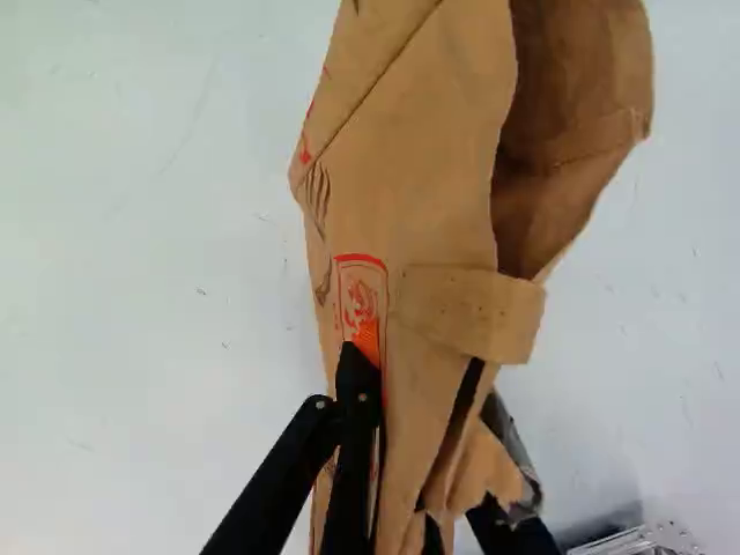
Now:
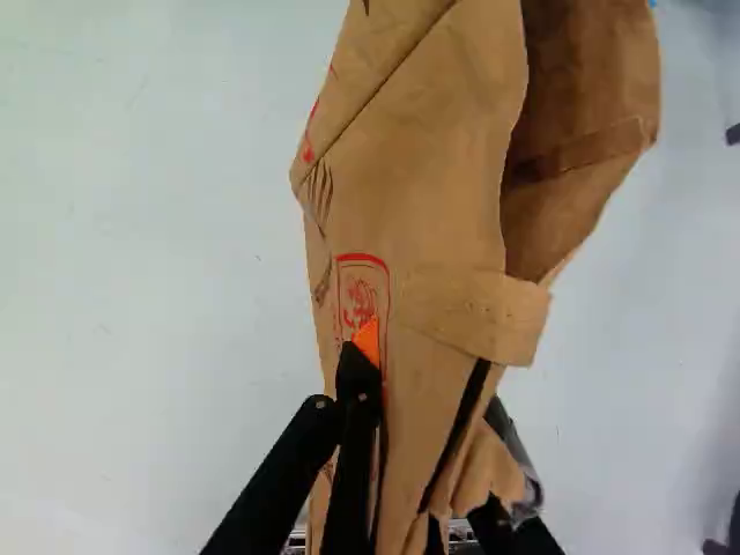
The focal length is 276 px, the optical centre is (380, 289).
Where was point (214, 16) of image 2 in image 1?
out of view
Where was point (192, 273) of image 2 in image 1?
[133, 345]
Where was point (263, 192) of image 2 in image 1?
[164, 198]
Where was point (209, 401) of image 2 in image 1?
[232, 490]
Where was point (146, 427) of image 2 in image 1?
[178, 537]
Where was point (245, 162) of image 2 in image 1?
[123, 165]
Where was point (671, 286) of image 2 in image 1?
out of view
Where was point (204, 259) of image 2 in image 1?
[138, 322]
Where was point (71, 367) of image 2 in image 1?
[71, 497]
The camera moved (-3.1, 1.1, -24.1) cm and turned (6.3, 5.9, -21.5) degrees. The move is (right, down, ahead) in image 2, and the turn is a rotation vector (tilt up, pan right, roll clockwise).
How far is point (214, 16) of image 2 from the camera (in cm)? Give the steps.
Same point in image 1: out of view, so can't triangulate
Depth ≈ 62.3 cm
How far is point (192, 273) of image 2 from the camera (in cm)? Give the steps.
Same point in image 1: (133, 345)
Lens distortion: small
Corrected for the turn = (133, 345) rotated by (-6.3, -5.9, 21.5) degrees = (64, 272)
Disparity in x = 64 − 192 = -128 px
Pixels from centre = 64 − 380 = -316 px
Depth = (focal length × move right − pixels from centre × move ahead) ÷ disparity = (276 × (-3.1) − (-316) × (-24.1)) ÷ (-128) = (-855.6 − 7615.6) ÷ (-128) = -8471.2 ÷ (-128) = 66.2 cm
